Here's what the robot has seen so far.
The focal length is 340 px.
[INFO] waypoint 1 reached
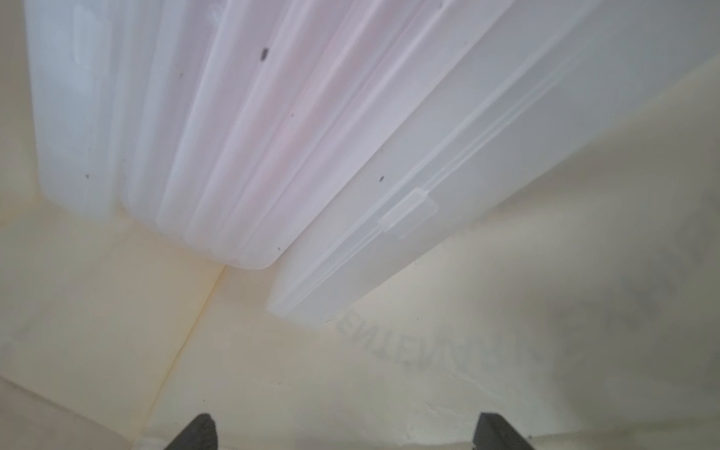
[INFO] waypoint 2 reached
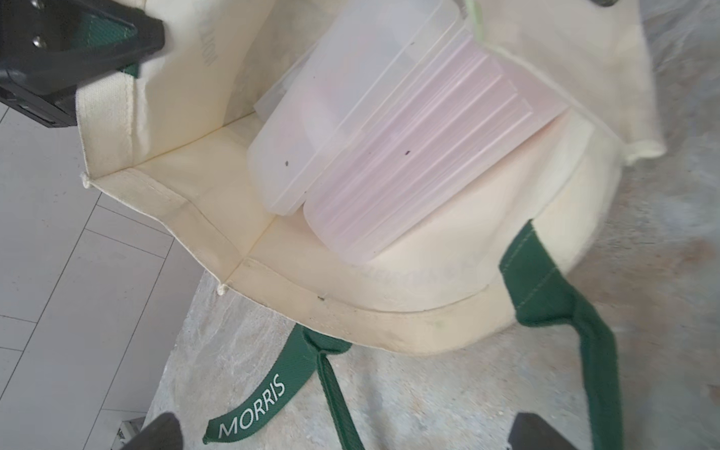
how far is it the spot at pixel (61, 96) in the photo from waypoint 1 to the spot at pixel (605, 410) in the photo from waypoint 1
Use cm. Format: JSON {"answer_cm": 19.8}
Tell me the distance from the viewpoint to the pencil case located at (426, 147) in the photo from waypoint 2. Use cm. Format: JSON {"answer_cm": 23.6}
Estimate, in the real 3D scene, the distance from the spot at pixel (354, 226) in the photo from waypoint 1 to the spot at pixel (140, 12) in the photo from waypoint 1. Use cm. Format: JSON {"answer_cm": 8.7}
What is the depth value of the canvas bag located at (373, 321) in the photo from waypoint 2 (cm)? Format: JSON {"answer_cm": 25.8}
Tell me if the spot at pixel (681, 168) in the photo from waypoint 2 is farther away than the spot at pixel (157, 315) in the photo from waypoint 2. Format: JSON {"answer": false}
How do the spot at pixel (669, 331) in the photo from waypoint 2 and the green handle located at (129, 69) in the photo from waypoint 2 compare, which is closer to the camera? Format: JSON {"answer": "spot at pixel (669, 331) in the photo from waypoint 2"}
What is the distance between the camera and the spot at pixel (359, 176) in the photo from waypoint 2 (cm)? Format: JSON {"answer_cm": 26.2}
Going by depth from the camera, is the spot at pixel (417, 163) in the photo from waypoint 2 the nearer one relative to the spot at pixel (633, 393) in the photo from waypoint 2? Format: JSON {"answer": false}
